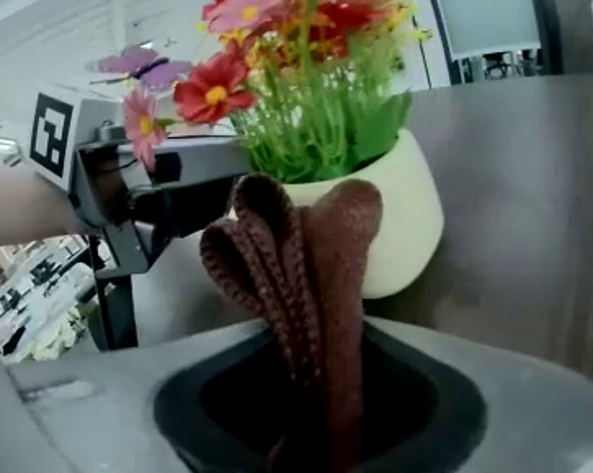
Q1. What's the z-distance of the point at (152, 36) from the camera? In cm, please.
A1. 269.3 cm

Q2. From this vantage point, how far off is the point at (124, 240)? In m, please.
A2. 0.180 m

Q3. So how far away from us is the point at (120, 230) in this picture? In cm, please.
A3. 17.5 cm

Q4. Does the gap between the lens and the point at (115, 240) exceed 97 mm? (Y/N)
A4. Y

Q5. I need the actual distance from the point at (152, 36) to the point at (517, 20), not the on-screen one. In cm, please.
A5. 445.8 cm

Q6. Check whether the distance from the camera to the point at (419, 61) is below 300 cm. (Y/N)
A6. Y

